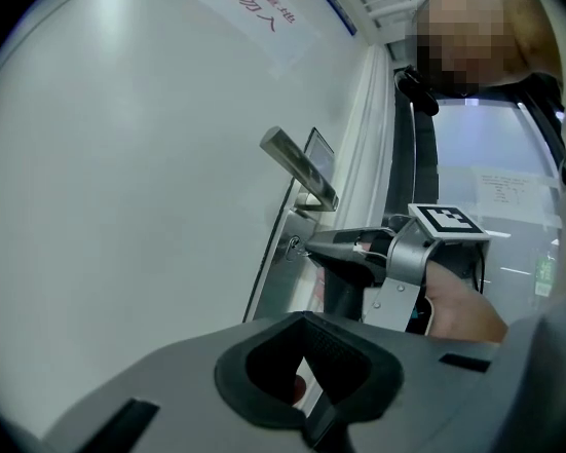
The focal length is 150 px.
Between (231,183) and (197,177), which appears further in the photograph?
(231,183)

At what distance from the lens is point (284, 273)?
0.228 meters

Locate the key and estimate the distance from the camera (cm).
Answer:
[293, 247], 23.4 cm

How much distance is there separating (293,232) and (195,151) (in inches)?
6.43

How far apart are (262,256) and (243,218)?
5.8 cm

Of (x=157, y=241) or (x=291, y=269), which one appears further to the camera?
(x=291, y=269)

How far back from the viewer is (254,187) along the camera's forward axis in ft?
0.643

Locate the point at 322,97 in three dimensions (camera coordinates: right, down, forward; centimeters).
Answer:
(7.3, -26.8, 26.5)

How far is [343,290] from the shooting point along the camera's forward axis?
0.167 metres

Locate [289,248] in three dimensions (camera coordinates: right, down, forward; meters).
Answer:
(0.009, 0.032, 0.230)

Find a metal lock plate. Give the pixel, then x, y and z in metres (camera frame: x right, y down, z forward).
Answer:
(275, 286), at (-0.012, 0.088, 0.220)

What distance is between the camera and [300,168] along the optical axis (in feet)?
0.516

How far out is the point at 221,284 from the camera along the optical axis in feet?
0.570

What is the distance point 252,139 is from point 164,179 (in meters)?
0.113

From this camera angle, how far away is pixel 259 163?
0.197 metres

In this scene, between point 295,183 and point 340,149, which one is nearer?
point 295,183

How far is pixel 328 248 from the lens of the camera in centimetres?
16.5

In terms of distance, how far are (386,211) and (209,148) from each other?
0.582 meters

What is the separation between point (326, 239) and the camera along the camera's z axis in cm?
17.4
